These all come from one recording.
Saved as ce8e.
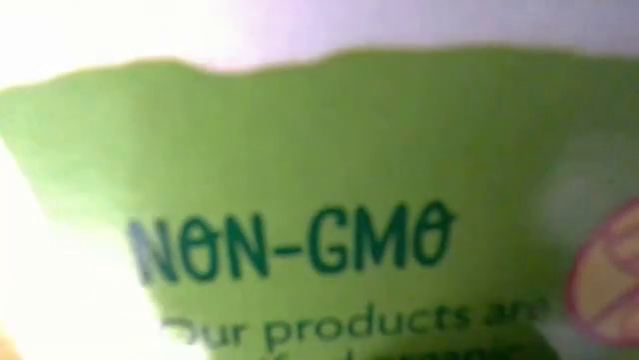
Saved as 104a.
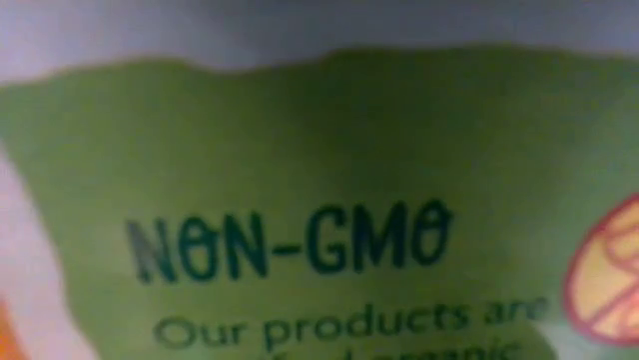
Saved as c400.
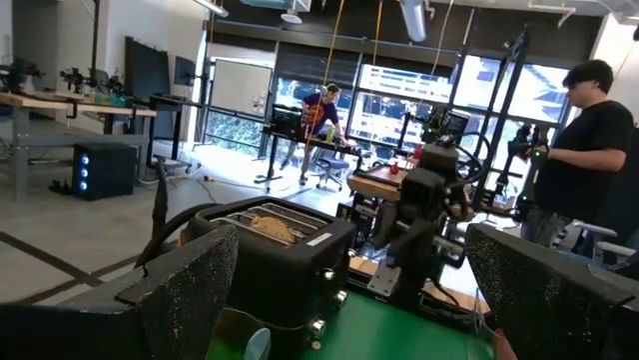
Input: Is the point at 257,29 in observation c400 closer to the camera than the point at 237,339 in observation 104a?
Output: no
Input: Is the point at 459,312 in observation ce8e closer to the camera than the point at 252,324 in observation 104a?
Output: yes
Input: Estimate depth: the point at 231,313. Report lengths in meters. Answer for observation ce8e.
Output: 0.031 m
